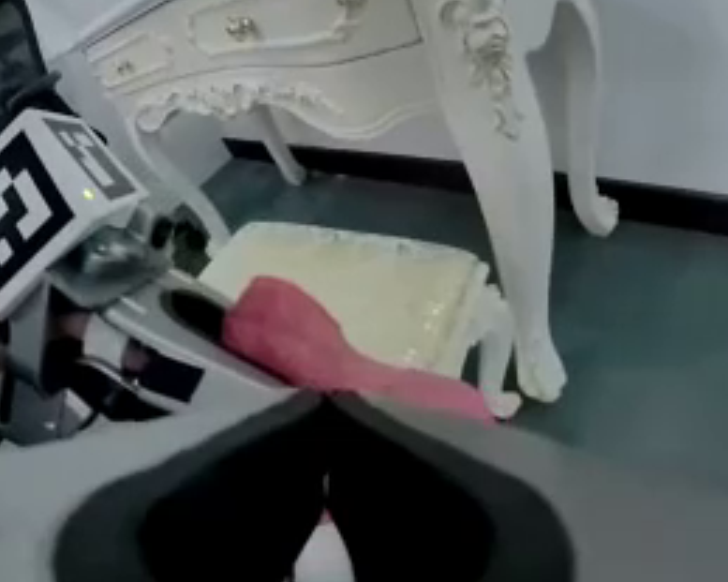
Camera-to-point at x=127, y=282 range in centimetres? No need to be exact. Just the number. 19
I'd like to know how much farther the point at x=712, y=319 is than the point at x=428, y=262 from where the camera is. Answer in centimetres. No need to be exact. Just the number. 23
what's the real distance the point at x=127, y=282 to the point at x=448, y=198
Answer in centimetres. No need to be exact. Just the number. 101
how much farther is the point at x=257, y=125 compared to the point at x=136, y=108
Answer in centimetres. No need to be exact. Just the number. 48
